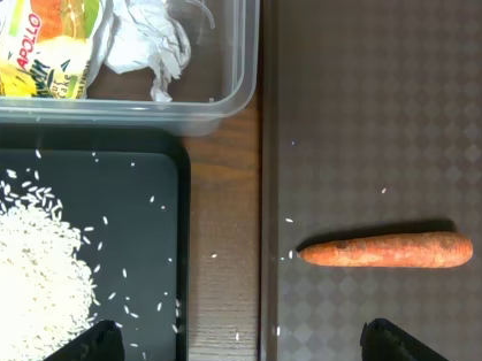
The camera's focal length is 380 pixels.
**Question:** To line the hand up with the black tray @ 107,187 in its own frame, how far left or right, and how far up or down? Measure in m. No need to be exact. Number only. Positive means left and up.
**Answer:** (+0.10, -0.03)

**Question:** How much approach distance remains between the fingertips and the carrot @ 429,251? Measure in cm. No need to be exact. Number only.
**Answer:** 16

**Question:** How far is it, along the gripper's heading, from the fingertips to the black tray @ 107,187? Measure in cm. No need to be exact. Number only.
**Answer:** 18

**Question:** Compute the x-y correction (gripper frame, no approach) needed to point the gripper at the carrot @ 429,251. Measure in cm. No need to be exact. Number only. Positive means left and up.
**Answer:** (-14, -8)

